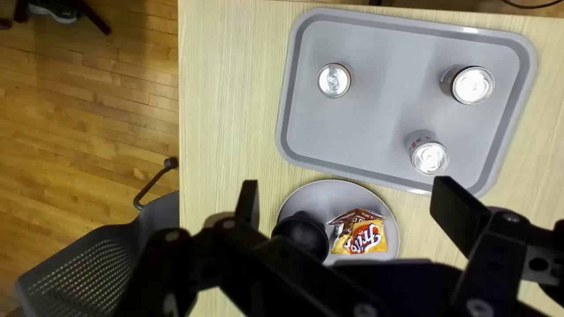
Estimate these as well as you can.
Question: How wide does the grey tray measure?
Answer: 413 mm

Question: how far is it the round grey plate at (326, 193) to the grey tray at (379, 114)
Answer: 196 mm

